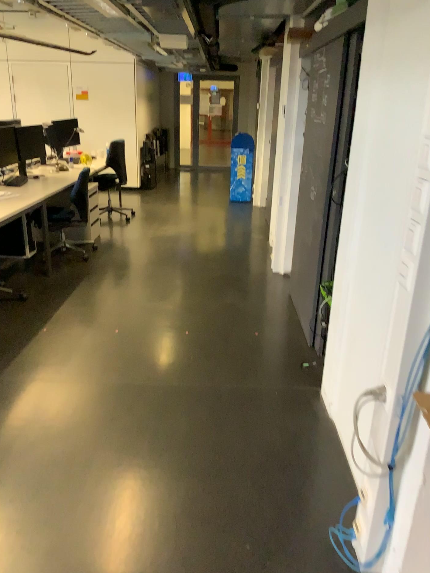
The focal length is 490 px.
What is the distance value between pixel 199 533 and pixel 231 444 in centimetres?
54

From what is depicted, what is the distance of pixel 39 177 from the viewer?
16.1ft

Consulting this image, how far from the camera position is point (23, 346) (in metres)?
3.21

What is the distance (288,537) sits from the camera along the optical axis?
6.04 ft

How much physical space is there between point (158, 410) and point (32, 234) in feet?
8.57

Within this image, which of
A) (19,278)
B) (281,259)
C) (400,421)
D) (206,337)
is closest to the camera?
(400,421)

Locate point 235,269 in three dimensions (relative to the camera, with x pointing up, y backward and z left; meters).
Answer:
(0.18, -4.82, -0.21)

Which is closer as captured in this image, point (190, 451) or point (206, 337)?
point (190, 451)

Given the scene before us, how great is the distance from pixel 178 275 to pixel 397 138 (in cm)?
307

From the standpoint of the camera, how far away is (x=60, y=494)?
6.58 feet

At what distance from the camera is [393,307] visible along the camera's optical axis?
1587mm

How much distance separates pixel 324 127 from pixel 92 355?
2.04 m

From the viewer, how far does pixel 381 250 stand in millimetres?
1895

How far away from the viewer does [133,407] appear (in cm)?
259

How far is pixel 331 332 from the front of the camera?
260 centimetres

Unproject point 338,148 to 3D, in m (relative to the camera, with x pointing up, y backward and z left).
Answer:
(0.77, -2.68, -0.68)

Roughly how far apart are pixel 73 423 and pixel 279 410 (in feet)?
3.50

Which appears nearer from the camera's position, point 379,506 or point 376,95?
point 379,506

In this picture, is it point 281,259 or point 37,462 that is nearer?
point 37,462

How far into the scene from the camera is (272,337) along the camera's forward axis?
3462 millimetres

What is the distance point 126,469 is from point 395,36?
2.06 m

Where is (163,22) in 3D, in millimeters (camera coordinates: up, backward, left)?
(2367, -4316, 468)

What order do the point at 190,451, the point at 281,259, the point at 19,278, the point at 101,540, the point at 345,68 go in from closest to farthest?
the point at 101,540 → the point at 190,451 → the point at 345,68 → the point at 19,278 → the point at 281,259
